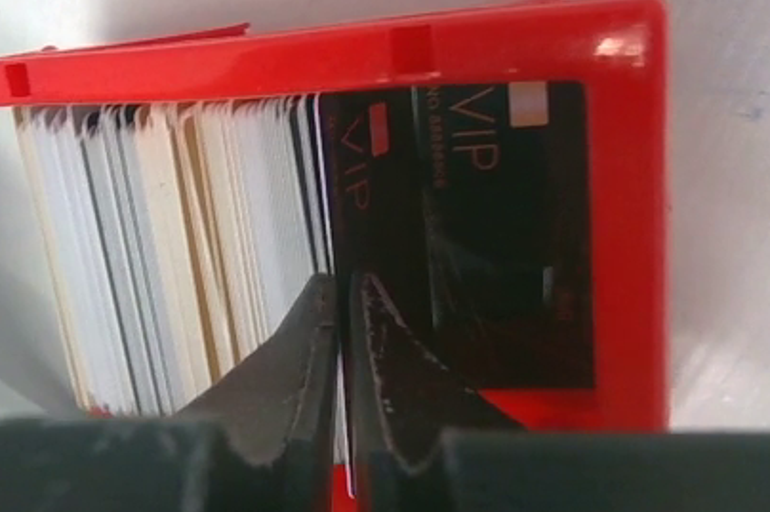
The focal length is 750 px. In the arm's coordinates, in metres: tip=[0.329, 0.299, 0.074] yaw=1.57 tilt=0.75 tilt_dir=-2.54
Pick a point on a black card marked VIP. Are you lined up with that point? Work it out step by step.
Black card marked VIP: at (483, 229)
Spot straight below the gripper: (395, 250)
Error right in the picture ≈ 0.015 m
Error up in the picture ≈ 0.003 m
Picture right, in the arm's axes = (cos(yaw), sin(yaw)) = (cos(1.57), sin(1.57)) = (0.001, 1.000)
Picture up, in the arm's axes = (-sin(yaw), cos(yaw)) = (-1.000, 0.001)
Move = error right × picture right + error up × picture up = 0.015 × (0.001, 1.000) + 0.003 × (-1.000, 0.001) = (-0.003, 0.015) m
Target = tip + move = (0.329, 0.299) + (-0.003, 0.015) = (0.326, 0.314) m
Distance to move = √((-0.003)² + 0.015²) = 0.015 m
Lined up (within 0.02 m)? 0.015 < 0.02, so yes
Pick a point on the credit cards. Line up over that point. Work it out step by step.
Credit cards: at (168, 248)
Spot straight below the gripper: (395, 250)
Error right in the picture ≈ -0.053 m
Error up in the picture ≈ -0.003 m
Picture right, in the arm's axes = (cos(yaw), sin(yaw)) = (cos(1.57), sin(1.57)) = (0.001, 1.000)
Picture up, in the arm's axes = (-sin(yaw), cos(yaw)) = (-1.000, 0.001)
Move = error right × picture right + error up × picture up = -0.053 × (0.001, 1.000) + (-0.003) × (-1.000, 0.001) = (0.003, -0.053) m
Target = tip + move = (0.329, 0.299) + (0.003, -0.053) = (0.332, 0.246) m
Distance to move = √(0.003² + (-0.053)²) = 0.053 m
Already lined up (within 0.02 m)? 0.053 ≥ 0.02, so no
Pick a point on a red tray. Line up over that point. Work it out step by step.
Red tray: at (626, 210)
Spot straight below the gripper: (395, 250)
Error right in the picture ≈ 0.053 m
Error up in the picture ≈ 0.026 m
Picture right, in the arm's axes = (cos(yaw), sin(yaw)) = (cos(1.57), sin(1.57)) = (0.001, 1.000)
Picture up, in the arm's axes = (-sin(yaw), cos(yaw)) = (-1.000, 0.001)
Move = error right × picture right + error up × picture up = 0.053 × (0.001, 1.000) + 0.026 × (-1.000, 0.001) = (-0.026, 0.053) m
Target = tip + move = (0.329, 0.299) + (-0.026, 0.053) = (0.303, 0.352) m
Distance to move = √((-0.026)² + 0.053²) = 0.059 m
Already lined up (within 0.02 m)? 0.059 ≥ 0.02, so no
